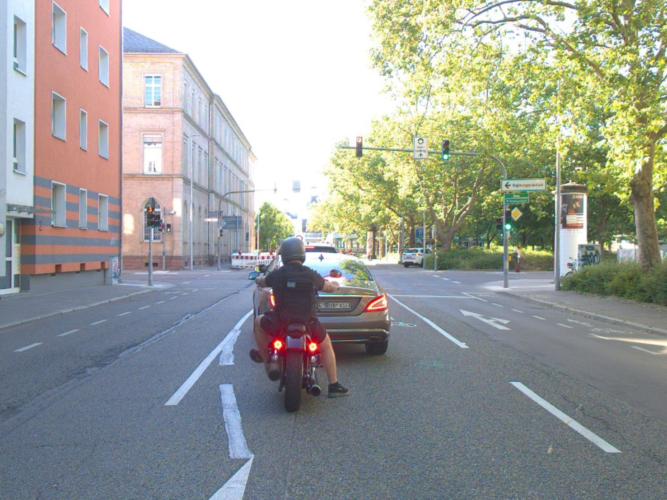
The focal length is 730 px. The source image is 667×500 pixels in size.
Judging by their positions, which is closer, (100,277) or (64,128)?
(64,128)

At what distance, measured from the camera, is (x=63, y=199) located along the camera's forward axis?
24409 millimetres

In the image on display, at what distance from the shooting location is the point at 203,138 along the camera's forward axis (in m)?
57.3

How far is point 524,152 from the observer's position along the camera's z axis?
5070 centimetres

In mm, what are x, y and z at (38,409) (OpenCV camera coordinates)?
(-2902, 1495, 7168)

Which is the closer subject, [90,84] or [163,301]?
[163,301]

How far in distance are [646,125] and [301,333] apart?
57.1 feet

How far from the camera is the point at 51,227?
2304 centimetres

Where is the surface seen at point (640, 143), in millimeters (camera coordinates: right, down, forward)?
(8895, -2933, 21139)

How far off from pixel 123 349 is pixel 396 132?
42082mm

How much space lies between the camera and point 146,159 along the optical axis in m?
48.5

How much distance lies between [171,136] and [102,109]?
19.7 meters

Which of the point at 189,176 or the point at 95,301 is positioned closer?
the point at 95,301

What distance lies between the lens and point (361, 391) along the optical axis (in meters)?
7.85

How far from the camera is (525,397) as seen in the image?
7598 millimetres

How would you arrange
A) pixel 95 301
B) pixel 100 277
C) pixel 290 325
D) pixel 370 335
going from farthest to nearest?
pixel 100 277 → pixel 95 301 → pixel 370 335 → pixel 290 325

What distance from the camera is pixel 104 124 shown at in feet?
95.0

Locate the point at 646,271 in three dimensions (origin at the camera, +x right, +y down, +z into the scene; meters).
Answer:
(8.98, 0.60, 20.98)

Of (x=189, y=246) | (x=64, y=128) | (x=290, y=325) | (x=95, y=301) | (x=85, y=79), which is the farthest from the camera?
(x=189, y=246)

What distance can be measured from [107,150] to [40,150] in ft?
24.1

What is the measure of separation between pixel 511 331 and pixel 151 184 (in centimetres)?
3758

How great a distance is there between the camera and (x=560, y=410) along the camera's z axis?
7.09 metres

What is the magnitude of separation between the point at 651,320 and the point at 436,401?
34.5 feet
